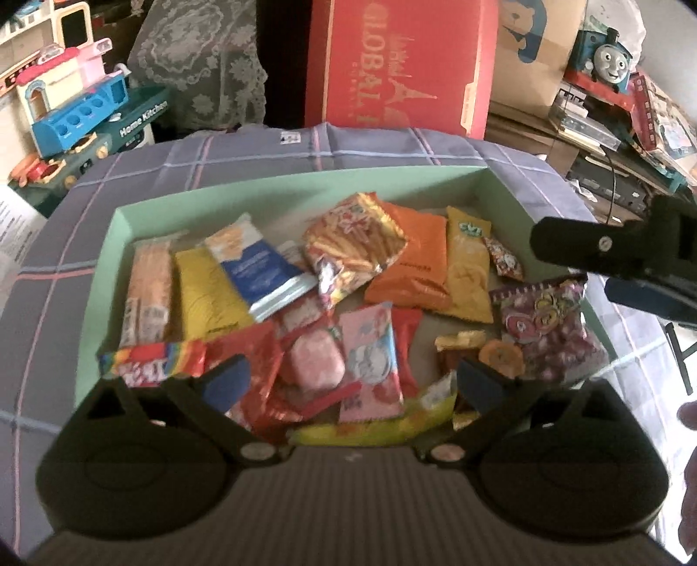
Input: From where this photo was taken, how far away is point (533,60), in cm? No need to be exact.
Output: 50 cm
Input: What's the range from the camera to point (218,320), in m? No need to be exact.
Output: 0.22 m
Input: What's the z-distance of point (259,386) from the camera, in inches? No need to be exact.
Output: 7 in
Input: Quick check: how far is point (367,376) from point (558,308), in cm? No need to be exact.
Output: 16 cm
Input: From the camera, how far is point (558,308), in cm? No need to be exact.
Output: 21 cm
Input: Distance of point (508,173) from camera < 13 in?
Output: nope
